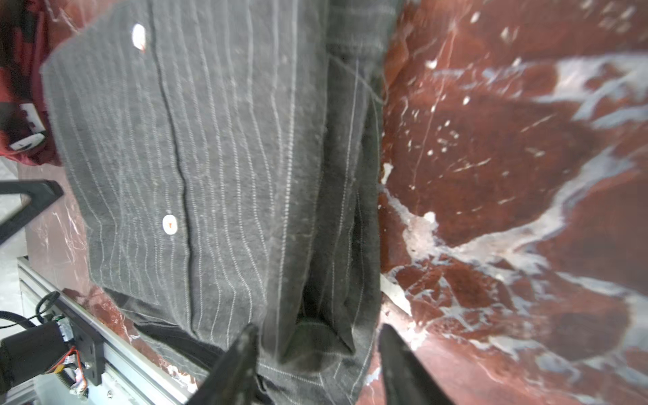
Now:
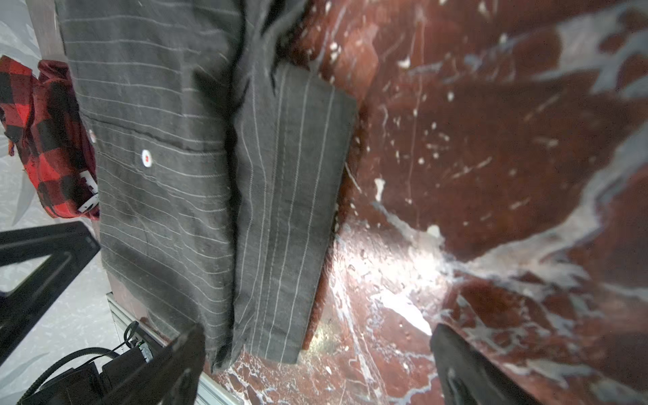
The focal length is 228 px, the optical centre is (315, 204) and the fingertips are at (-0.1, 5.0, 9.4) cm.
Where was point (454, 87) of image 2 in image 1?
[470, 93]
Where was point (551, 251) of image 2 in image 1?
[524, 243]
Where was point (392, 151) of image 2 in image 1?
[405, 140]
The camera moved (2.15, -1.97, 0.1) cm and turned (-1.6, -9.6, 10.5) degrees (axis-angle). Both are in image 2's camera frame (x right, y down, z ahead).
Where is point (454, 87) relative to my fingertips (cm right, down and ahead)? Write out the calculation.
Match in image 1: (470, 93)
Lens distortion: small
Without the rotation = (470, 93) rotated by (1.6, 9.6, -10.5) degrees = (508, 35)
Parallax in x = 508 − 454 = 54 px
Pixels from centre = 508 − 315 = 193 px
Depth = (focal length × move right − pixels from centre × move ahead) / parallax = (228 × 2.15 − 193 × 0.1) / 54 = (490.2 − 19.3) / 54 = 470.9 / 54 = 8.7 cm
Right of the camera ≈ 5.3 cm
Down from the camera ≈ -4.2 cm
Offset = (right, down, depth) − fingertips = (5.3, -4.2, 8.7) − (-0.1, 5.0, 9.4) = (5.4, -9.2, -0.7) cm
If I closed now, would that point be between the fingertips? no
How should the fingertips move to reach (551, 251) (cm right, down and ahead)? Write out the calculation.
Match in image 1: (524, 243)
Lens distortion: small
Without the rotation = (524, 243) rotated by (1.6, 9.6, -10.5) degrees = (611, 193)
Parallax in x = 611 − 551 = 60 px
Pixels from centre = 611 − 315 = 296 px
Depth = (focal length × move right − pixels from centre × move ahead) / parallax = (228 × 2.15 − 296 × 0.1) / 60 = (490.2 − 29.6) / 60 = 460.6 / 60 = 7.7 cm
Right of the camera = (x − centre x) × depth / focal length = (551 − 315) × 7.7 / 228 = 8.0 cm
Down from the camera = (y − centre y) × depth / focal length = (251 − 204) × 7.7 / 228 = 1.6 cm
Offset = (right, down, depth) − fingertips = (8.0, 1.6, 7.7) − (-0.1, 5.0, 9.4) = (8.1, -3.4, -1.7) cm
If I closed now, would that point be between the fingertips? no
